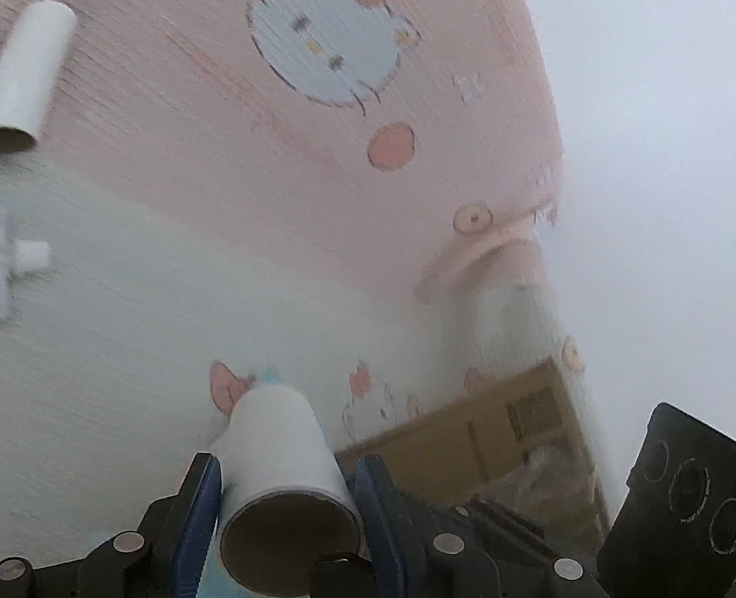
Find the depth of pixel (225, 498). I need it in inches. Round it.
Approximately 4 inches.
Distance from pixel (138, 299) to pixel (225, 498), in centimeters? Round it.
Approximately 17 centimeters.
